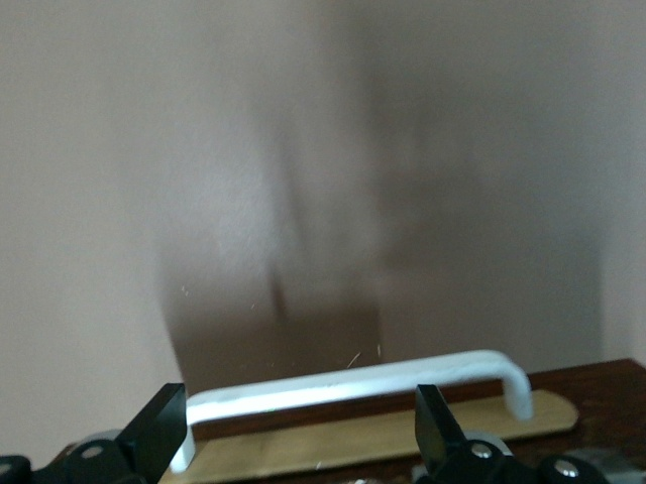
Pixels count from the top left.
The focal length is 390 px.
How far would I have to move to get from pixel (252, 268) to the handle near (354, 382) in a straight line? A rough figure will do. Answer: ~156 millimeters
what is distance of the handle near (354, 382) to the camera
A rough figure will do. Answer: ~182 millimeters
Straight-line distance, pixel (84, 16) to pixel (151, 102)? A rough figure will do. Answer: ~70 millimeters
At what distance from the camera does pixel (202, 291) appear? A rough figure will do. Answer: ~316 millimeters
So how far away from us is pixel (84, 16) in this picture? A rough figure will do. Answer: ~269 millimeters
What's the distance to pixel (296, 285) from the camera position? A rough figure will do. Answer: ~316 millimeters
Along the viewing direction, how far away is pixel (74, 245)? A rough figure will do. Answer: ~306 millimeters
